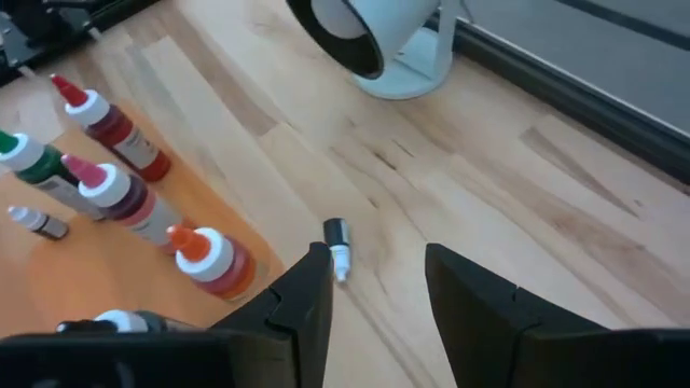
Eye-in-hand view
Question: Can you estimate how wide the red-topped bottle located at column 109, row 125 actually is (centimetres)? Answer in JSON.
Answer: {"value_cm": 3.0}

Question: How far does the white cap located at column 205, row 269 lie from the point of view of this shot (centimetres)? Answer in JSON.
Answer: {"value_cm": 18.7}

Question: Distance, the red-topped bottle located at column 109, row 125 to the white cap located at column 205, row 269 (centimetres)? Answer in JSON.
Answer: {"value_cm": 19.1}

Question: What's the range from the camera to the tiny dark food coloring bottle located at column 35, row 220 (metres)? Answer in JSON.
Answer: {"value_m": 0.316}

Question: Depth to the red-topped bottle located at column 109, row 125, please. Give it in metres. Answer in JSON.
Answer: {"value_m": 0.291}

